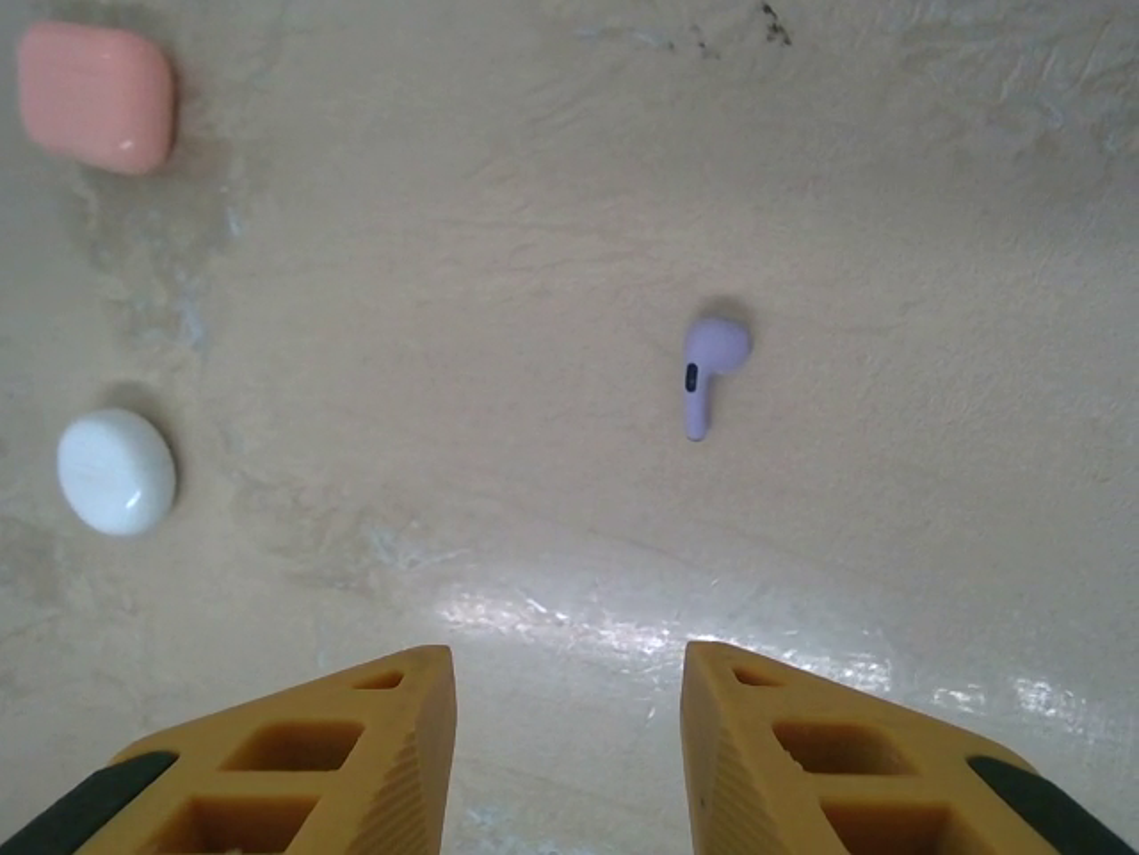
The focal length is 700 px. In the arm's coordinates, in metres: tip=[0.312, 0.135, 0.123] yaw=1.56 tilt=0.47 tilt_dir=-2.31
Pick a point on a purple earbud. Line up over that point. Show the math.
Purple earbud: at (718, 346)
Going straight down, the gripper lands at: (718, 496)
Gap right in the image ≈ 0.002 m
Gap up in the image ≈ 0.043 m
Image right, in the arm's axes = (cos(yaw), sin(yaw)) = (cos(1.56), sin(1.56)) = (0.011, 1.000)
Image up, in the arm's axes = (-sin(yaw), cos(yaw)) = (-1.000, 0.011)
Move = gap right × image right + gap up × image up = 0.002 × (0.011, 1.000) + 0.043 × (-1.000, 0.011) = (-0.043, 0.002) m
Target = tip + move = (0.312, 0.135) + (-0.043, 0.002) = (0.269, 0.137) m
Length of the move = √((-0.043)² + 0.002²) = 0.043 m
Lined up already (within 0.02 m)? 0.043 ≥ 0.02, so no
